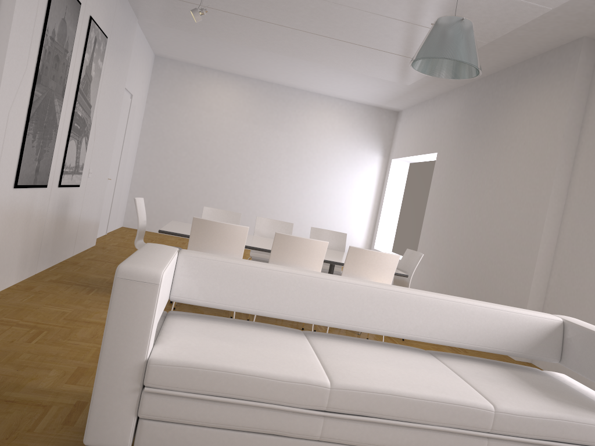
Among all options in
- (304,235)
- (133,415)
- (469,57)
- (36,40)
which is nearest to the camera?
(133,415)

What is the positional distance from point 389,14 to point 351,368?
420 cm

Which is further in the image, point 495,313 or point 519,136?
point 519,136

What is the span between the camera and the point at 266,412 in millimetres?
2108

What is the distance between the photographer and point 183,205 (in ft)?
34.6

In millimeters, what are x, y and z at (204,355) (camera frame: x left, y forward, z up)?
(389, 2150, -599)

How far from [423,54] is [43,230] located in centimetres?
398

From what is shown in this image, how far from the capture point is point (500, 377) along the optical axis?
2.69 meters

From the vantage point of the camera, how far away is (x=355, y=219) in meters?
11.1

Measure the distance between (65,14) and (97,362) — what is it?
3078 mm

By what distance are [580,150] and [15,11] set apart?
5.30 meters

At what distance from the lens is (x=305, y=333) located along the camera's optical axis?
2.86 meters

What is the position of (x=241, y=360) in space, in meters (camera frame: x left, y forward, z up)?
(0.24, 2.17, -0.63)

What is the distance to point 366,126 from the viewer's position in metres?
11.0

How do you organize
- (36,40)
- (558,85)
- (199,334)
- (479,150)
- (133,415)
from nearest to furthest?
(133,415) < (199,334) < (36,40) < (558,85) < (479,150)

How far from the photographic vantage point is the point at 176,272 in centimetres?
265

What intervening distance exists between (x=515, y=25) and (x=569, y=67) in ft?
3.18

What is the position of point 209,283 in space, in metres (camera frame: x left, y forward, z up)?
(0.46, 2.67, -0.37)

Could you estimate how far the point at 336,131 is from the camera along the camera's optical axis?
10930 mm

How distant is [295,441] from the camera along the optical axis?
2143 mm

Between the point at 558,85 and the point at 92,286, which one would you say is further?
the point at 558,85

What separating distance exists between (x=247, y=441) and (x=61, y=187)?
4149 mm

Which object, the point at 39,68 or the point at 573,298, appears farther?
the point at 573,298
